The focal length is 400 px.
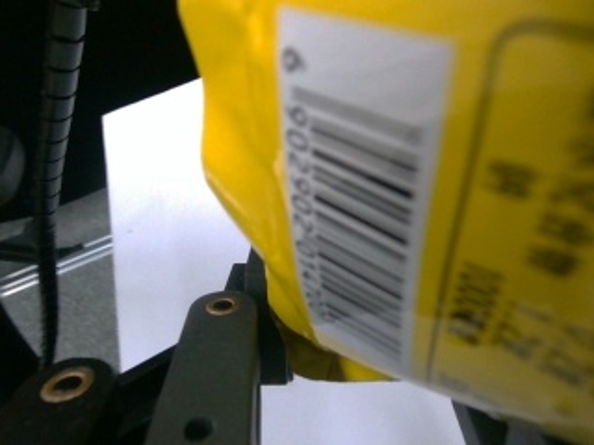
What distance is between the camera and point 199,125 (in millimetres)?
337

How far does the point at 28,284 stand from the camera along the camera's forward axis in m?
1.188

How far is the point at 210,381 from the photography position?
6.5 centimetres

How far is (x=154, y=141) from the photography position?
1.093ft

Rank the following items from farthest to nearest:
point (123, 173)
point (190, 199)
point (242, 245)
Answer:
point (123, 173) > point (190, 199) > point (242, 245)

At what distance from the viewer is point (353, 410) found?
6.58 inches

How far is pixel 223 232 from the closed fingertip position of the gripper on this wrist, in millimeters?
152

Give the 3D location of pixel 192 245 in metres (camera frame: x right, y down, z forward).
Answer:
(-0.064, 0.014, 0.251)

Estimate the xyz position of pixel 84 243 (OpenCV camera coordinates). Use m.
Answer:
(-0.656, 0.066, 1.260)

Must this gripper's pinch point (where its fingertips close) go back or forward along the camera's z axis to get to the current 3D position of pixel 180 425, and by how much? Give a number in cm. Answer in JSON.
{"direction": "back", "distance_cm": 5.6}

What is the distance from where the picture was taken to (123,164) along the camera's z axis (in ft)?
1.059

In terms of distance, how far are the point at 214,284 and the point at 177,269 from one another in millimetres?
29

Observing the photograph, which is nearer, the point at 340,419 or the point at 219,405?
the point at 219,405

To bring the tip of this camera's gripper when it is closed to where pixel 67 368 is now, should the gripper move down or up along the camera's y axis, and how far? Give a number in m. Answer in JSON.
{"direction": "down", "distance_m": 0.018}

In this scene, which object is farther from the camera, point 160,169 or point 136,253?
point 160,169

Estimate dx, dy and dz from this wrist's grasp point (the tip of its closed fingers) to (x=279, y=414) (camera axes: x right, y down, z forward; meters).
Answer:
(-0.019, 0.076, 0.061)

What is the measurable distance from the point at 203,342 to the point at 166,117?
31.9 cm

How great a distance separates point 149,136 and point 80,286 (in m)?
0.975

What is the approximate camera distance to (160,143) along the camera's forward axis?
13.01 inches

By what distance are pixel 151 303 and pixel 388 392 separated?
0.448 ft

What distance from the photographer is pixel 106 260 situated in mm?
1196

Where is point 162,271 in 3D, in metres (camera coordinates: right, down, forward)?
(-0.080, 0.029, 0.241)

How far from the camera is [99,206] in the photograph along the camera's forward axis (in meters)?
1.323

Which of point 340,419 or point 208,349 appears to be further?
point 340,419

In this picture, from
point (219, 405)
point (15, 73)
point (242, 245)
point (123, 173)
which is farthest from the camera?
point (15, 73)

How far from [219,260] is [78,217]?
1251 millimetres

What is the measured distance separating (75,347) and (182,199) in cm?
92.5
